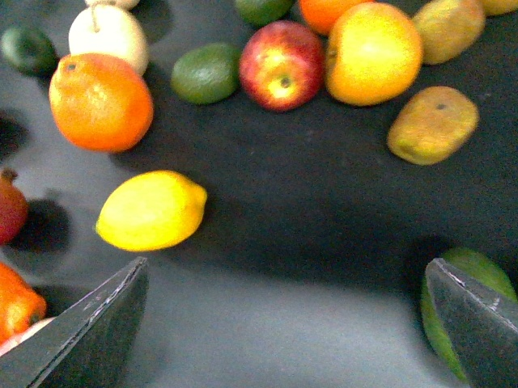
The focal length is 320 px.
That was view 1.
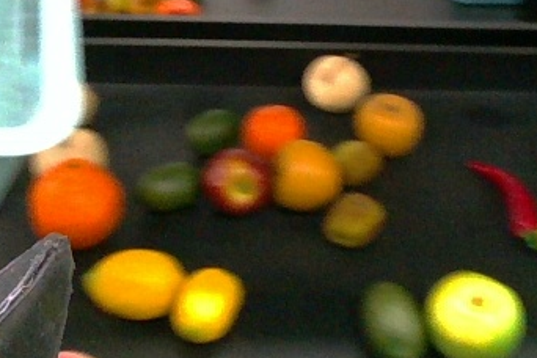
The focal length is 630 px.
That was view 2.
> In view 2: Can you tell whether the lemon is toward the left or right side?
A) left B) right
A
